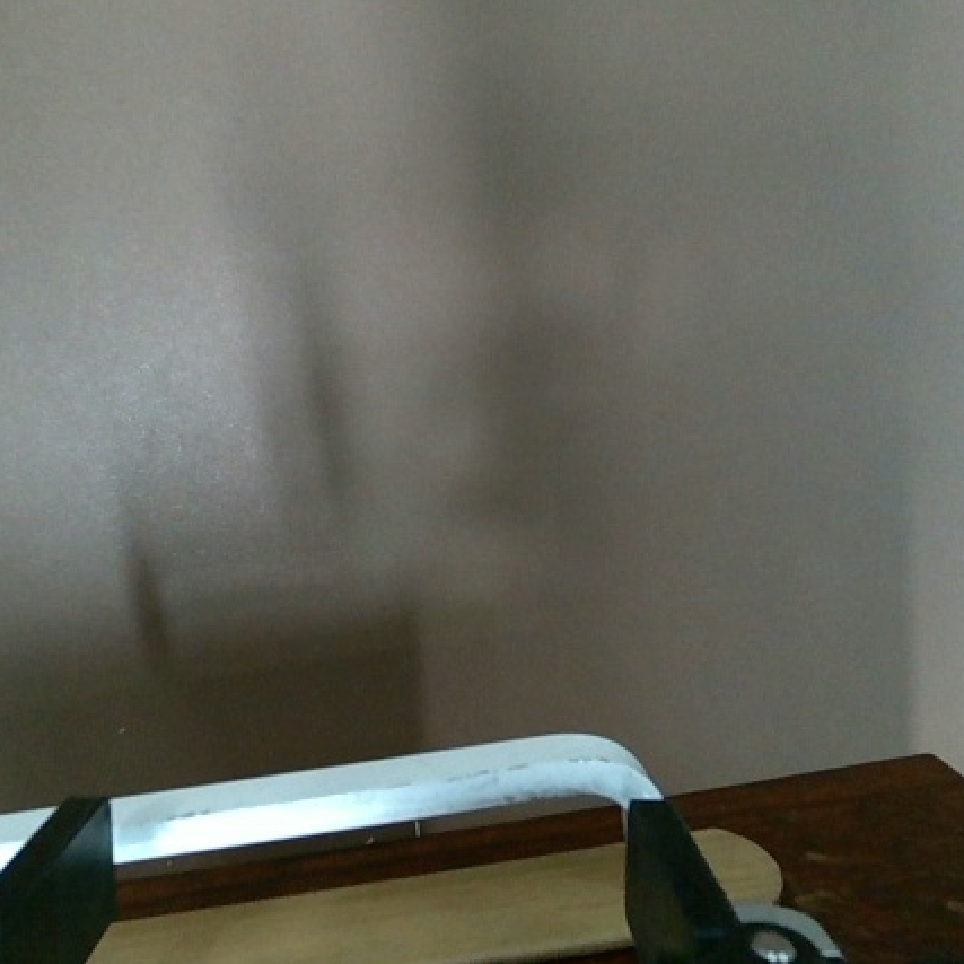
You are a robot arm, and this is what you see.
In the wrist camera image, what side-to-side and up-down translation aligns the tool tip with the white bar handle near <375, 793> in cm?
Right by 0.1 cm, then up by 0.6 cm.

